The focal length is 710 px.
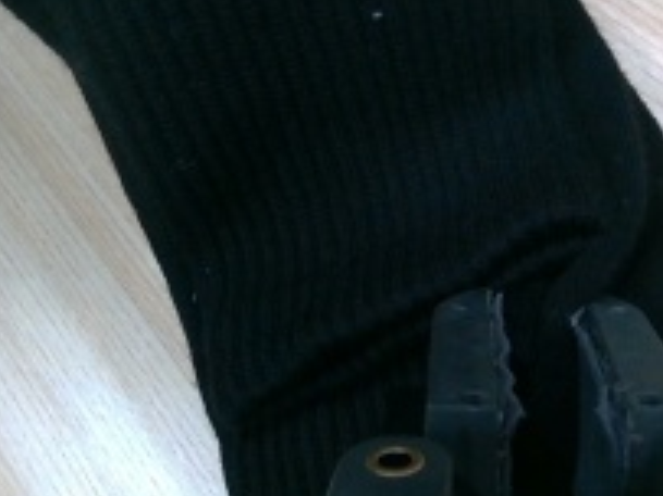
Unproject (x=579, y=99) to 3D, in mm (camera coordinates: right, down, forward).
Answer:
(37, -22, 102)

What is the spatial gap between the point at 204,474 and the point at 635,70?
0.381 ft

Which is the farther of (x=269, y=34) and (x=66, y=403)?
(x=66, y=403)

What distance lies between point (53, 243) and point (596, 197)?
126 mm

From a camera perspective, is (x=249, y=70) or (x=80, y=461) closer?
(x=249, y=70)

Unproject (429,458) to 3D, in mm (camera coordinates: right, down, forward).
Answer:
(9, 20, 67)

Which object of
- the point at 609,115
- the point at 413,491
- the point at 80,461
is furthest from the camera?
the point at 80,461

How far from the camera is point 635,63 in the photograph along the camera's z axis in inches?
5.22

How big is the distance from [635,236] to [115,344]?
113 mm

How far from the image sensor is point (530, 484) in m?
0.09

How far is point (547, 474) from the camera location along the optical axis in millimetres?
91

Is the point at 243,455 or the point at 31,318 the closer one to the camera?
the point at 243,455

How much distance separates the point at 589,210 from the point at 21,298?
13.1 cm

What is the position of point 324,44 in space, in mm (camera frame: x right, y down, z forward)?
(0, -28, 102)

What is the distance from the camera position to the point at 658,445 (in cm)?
6.6

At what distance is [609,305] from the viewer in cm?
8.7

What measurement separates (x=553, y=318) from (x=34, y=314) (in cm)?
12.4

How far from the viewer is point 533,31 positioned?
3.97 inches

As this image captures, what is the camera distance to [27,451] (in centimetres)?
16.2

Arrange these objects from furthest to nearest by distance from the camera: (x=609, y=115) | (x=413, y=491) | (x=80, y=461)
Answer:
(x=80, y=461) > (x=609, y=115) > (x=413, y=491)

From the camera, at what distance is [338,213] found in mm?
111

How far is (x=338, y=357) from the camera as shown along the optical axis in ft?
0.34
